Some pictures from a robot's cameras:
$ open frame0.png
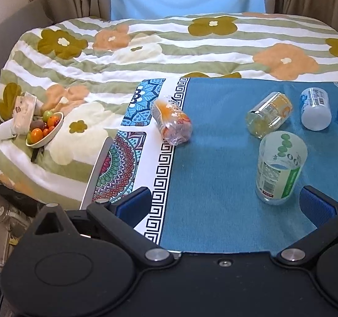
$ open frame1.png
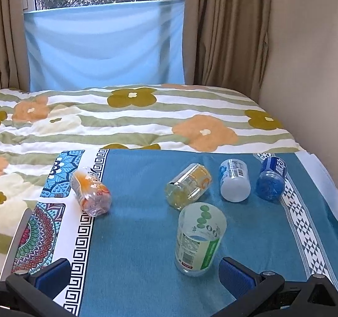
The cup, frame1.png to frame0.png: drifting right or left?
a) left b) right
b)
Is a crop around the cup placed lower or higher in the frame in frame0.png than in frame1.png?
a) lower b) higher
b)
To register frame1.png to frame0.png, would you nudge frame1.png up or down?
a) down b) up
b)
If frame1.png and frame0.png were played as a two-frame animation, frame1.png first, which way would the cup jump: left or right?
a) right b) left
a)
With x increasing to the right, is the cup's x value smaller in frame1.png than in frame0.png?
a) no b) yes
b)
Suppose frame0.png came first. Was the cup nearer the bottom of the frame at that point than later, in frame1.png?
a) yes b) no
b)
